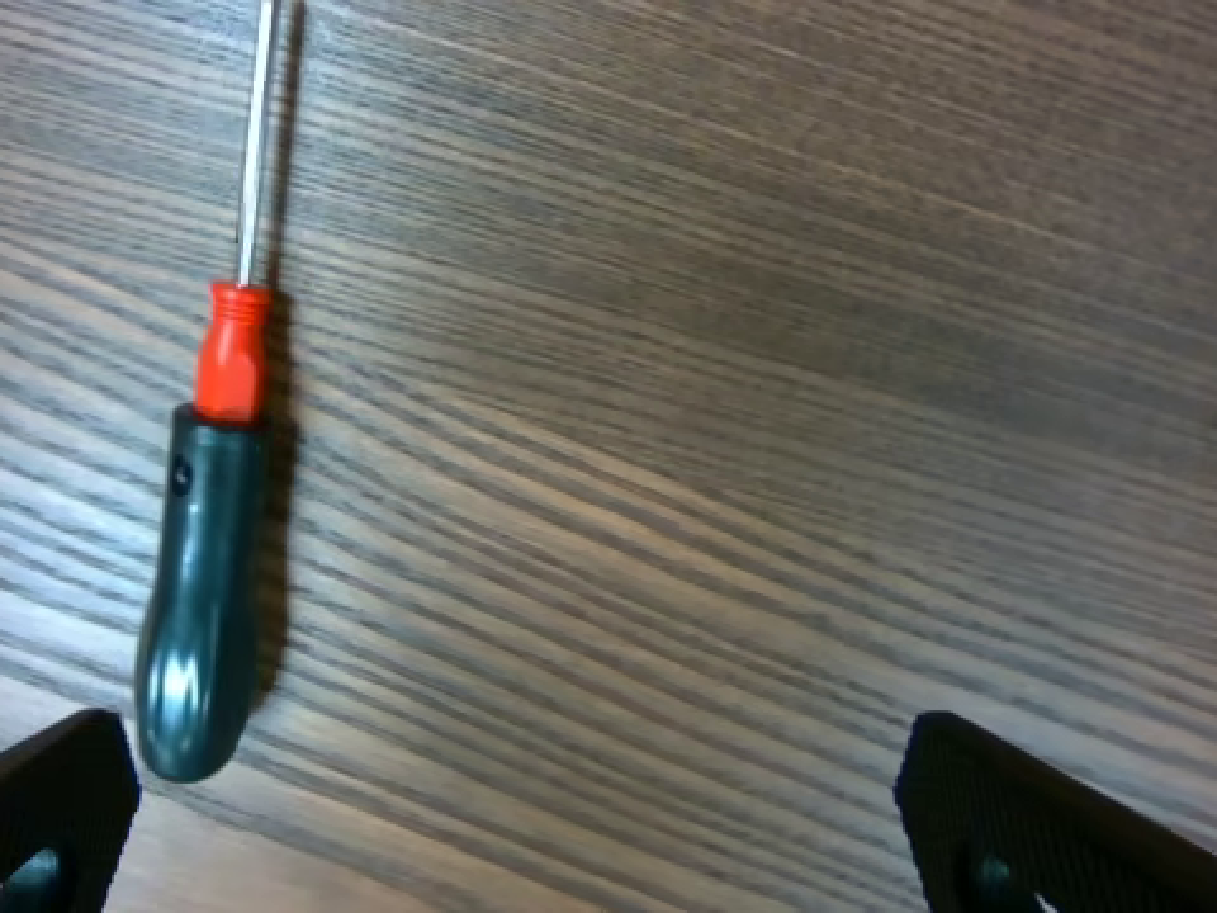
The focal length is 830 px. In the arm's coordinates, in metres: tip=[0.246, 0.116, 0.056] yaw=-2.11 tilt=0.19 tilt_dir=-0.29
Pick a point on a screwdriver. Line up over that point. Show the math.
Screwdriver: at (199, 635)
Spot straight below the gripper: (535, 532)
Error right in the picture: about -0.062 m
Error up in the picture: about -0.014 m
Picture right, in the arm's axes = (cos(yaw), sin(yaw)) = (cos(-2.11), sin(-2.11)) = (-0.513, -0.858)
Picture up, in the arm's axes = (-sin(yaw), cos(yaw)) = (0.858, -0.513)
Move = error right * picture right + error up * picture up = -0.062 * (-0.513, -0.858) + (-0.014) * (0.858, -0.513) = (0.020, 0.060) m
Goal = tip + move = (0.246, 0.116) + (0.020, 0.060) = (0.266, 0.176) m
Distance to move = sqrt(0.020^2 + 0.060^2) = 0.063 m
Lined up before moving (within 0.02 m)? 0.063 >= 0.02, so no
